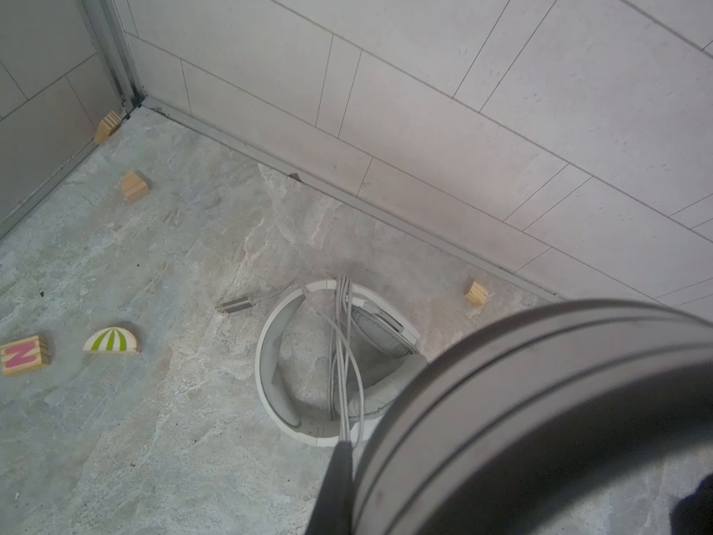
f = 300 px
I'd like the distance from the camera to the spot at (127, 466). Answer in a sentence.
The range from the camera to the spot at (127, 466) is 291 mm.
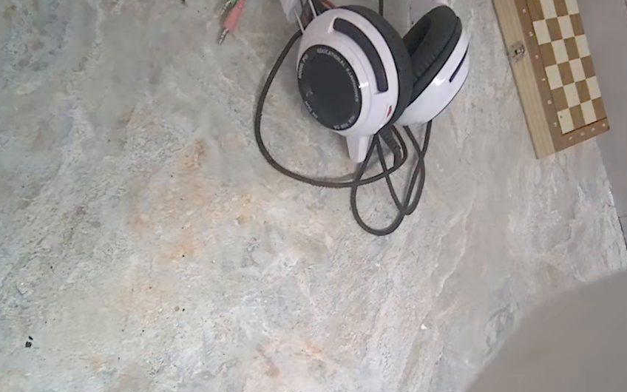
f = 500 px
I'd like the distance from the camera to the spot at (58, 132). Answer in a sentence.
The range from the camera to the spot at (58, 132) is 378 mm.
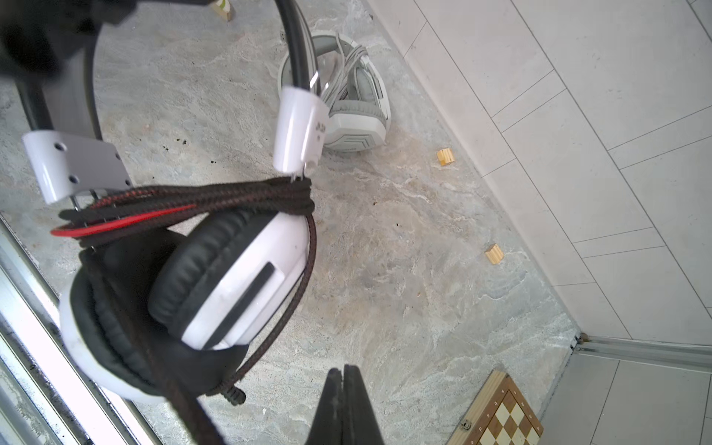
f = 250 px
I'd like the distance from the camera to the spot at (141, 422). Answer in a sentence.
The range from the camera to the spot at (141, 422) is 290 mm.
